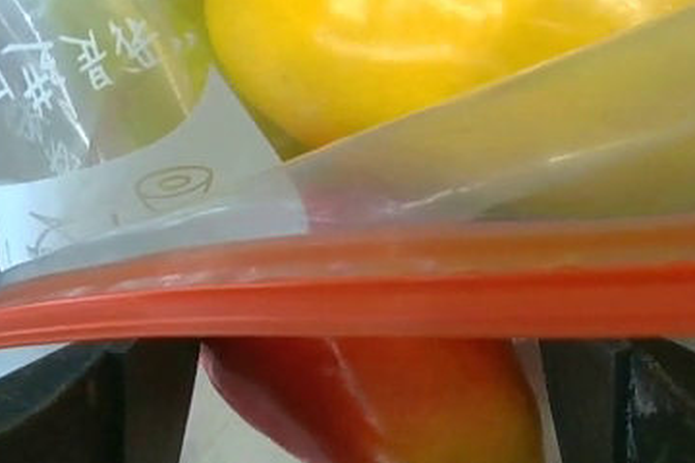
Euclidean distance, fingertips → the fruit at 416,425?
3.6 centimeters
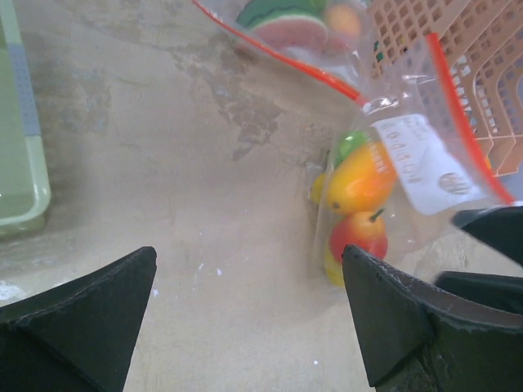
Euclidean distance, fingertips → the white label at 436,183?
19.8 centimeters
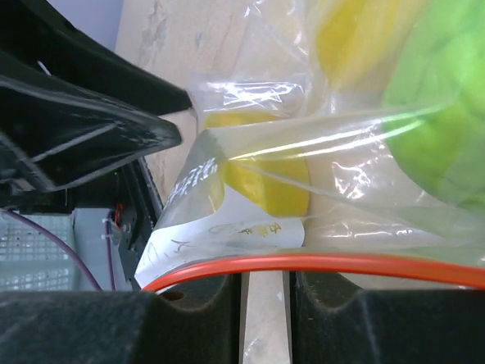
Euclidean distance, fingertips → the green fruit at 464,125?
9.0 centimeters
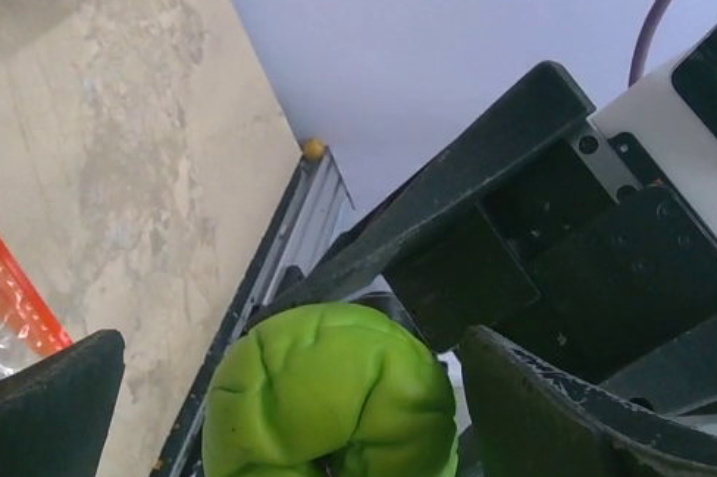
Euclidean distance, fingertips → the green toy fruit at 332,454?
3.1 centimeters
